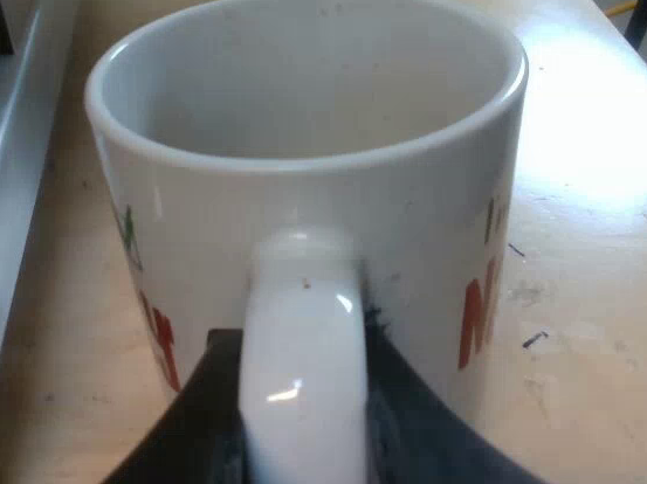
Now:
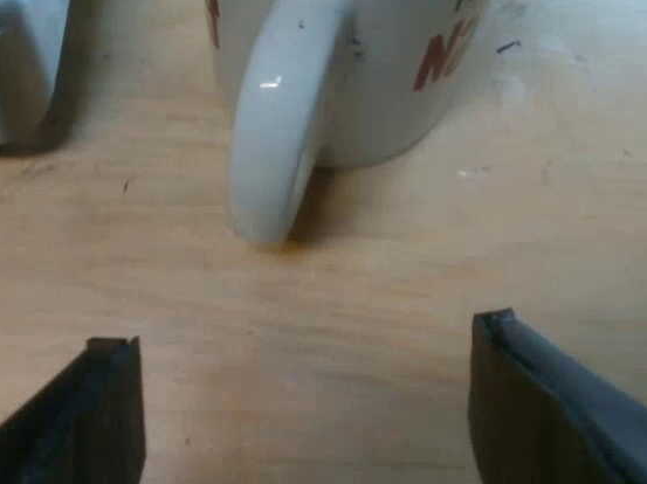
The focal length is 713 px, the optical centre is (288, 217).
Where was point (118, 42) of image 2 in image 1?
[65, 377]
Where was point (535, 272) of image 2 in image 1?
out of view
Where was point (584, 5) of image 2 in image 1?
[601, 283]
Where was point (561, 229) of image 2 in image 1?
out of view
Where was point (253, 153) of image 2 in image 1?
out of view
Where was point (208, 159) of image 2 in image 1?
out of view
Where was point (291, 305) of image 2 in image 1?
out of view
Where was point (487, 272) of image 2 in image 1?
out of view
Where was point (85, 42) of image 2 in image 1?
[23, 381]
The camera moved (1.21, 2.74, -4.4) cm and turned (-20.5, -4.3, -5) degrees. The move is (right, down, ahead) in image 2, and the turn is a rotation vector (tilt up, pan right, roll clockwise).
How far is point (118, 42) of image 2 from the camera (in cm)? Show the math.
Same point in image 1: (65, 377)
Lens distortion: small
Corrected for the turn = (65, 377) rotated by (20.5, 4.3, 5) degrees = (123, 101)
Disparity in y = 101 - 42 = 59 px
Pixels from centre = 101 - 217 = -116 px
Depth = (focal length · move down - pixels from centre · move ahead) / disparity = (713 · 2.74 - (-116) · (-4.4)) / 59 = (1953.62 - 510.4) / 59 = 1443.22 / 59 = 24.5 cm
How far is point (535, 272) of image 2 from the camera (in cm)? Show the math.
Same point in image 1: out of view, so can't triangulate
Estimated depth ≈ 22.0 cm
